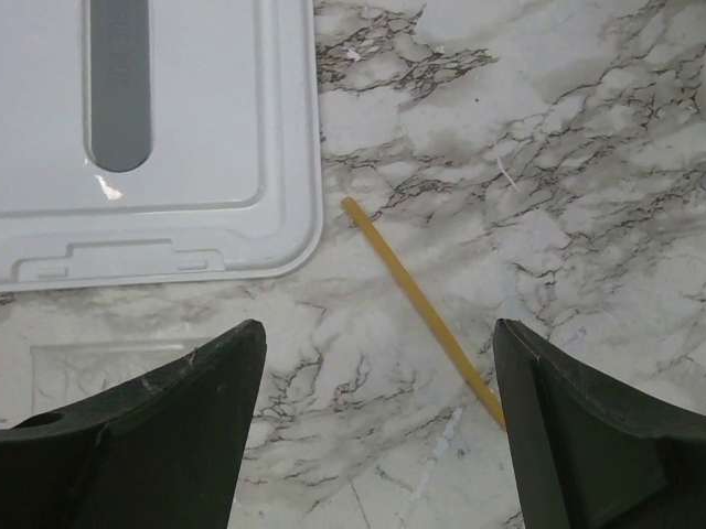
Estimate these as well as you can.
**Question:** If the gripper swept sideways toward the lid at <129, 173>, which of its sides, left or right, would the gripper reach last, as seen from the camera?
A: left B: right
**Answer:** A: left

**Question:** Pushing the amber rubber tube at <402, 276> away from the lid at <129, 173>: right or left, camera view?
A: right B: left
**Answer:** A: right

